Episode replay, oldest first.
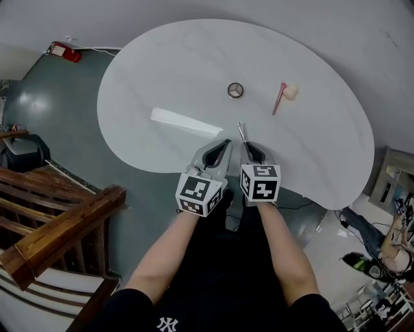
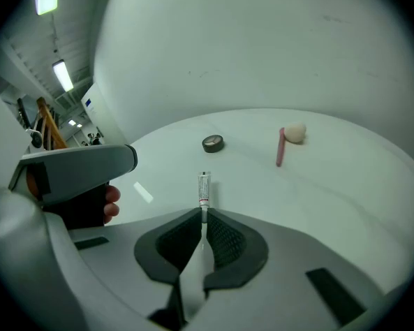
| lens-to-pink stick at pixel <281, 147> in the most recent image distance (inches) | 7 |
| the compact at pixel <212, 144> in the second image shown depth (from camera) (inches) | 9 |
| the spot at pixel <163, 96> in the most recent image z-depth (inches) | 23 |
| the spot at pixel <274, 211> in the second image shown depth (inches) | 4 |
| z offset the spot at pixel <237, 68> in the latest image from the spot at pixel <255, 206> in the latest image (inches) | 7 |
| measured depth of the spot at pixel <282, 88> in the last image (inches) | 10 |
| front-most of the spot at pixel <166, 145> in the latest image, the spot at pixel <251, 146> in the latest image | spot at pixel <251, 146> in the latest image |
